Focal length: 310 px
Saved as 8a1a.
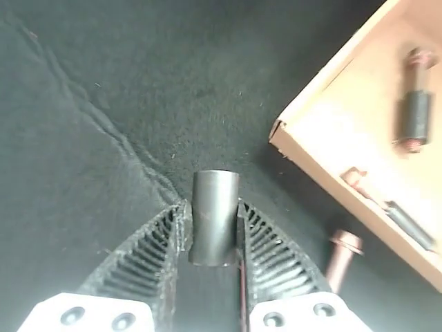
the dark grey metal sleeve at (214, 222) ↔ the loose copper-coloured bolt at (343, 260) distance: 0.13 m
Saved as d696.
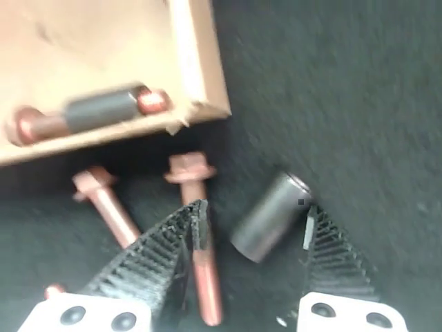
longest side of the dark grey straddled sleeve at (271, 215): 0.04 m
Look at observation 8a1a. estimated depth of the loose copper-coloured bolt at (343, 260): 0.21 m
